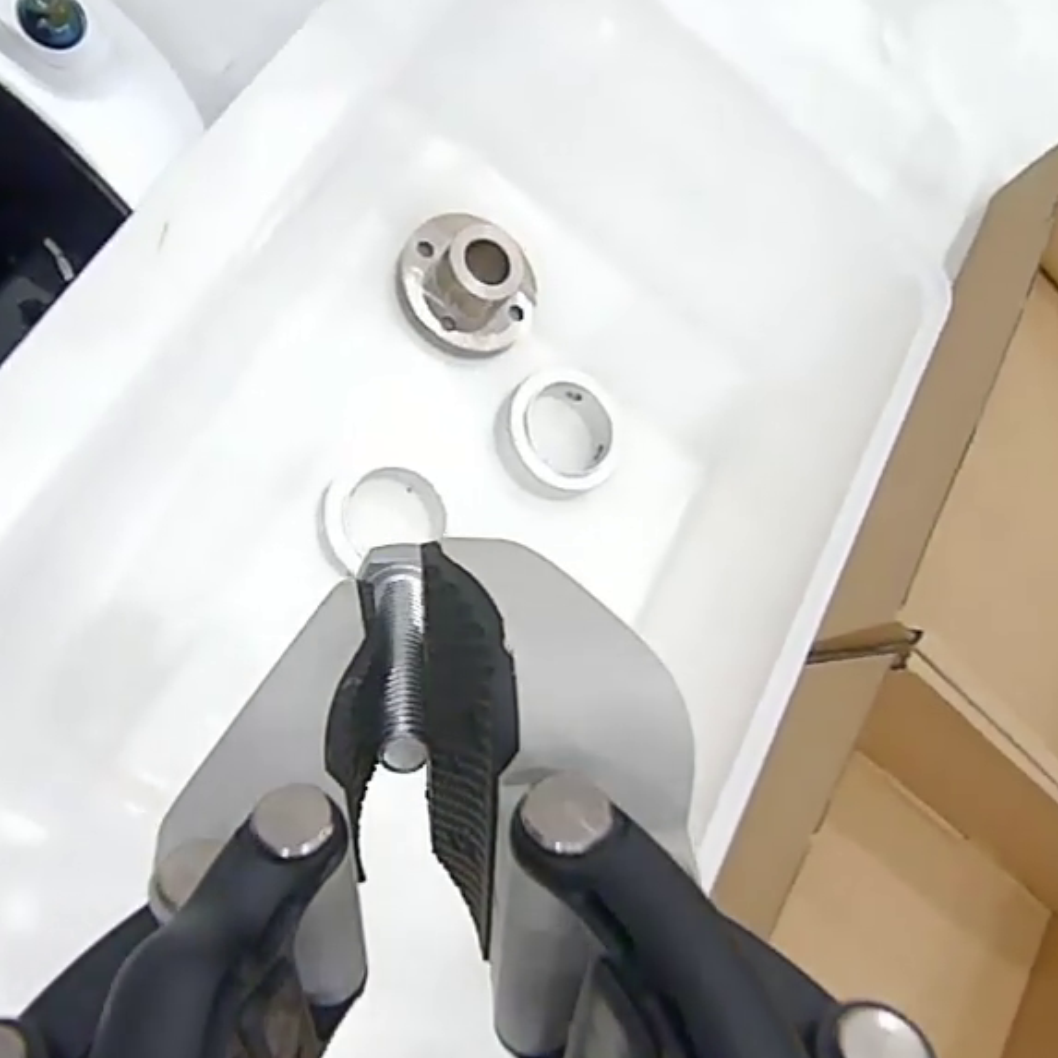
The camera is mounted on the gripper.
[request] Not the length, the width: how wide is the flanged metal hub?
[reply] 2.1 inches.
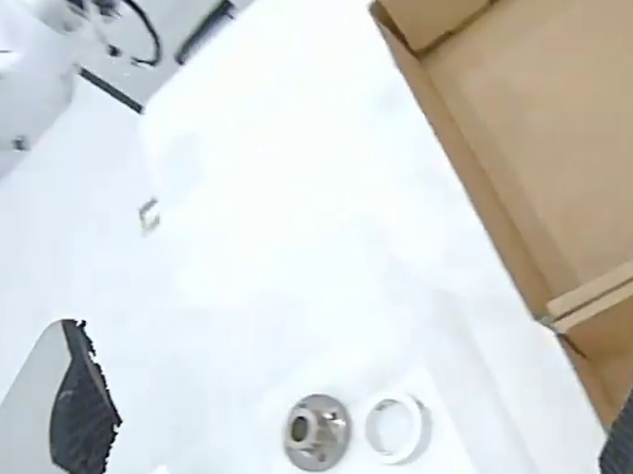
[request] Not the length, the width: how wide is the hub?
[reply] 1.9 inches.
